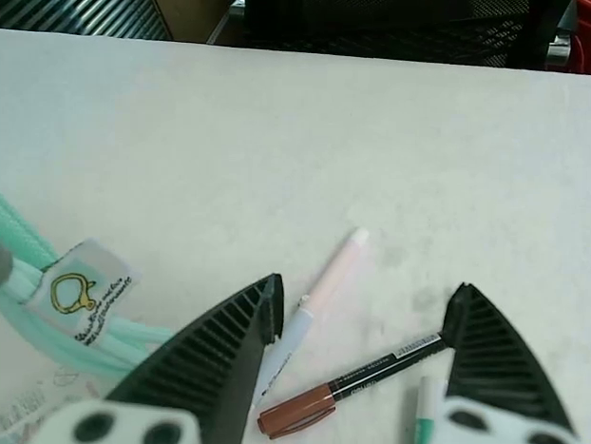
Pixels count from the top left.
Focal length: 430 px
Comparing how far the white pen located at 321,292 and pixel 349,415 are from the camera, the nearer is pixel 349,415.
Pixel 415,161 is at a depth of 32cm.
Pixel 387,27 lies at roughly 55cm from the camera.
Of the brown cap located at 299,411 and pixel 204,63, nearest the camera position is the brown cap located at 299,411.
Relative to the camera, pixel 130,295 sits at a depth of 28cm.
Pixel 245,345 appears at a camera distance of 11cm.
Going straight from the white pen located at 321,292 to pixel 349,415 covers 7cm.
